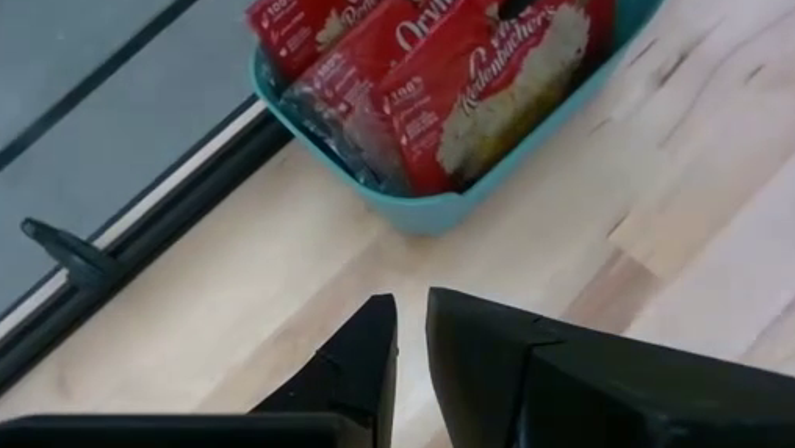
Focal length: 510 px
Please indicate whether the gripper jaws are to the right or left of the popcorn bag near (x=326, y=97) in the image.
right
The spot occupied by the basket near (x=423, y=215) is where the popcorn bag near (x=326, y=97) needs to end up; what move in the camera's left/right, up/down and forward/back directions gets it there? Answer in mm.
49 mm to the right, 64 mm down and 23 mm back
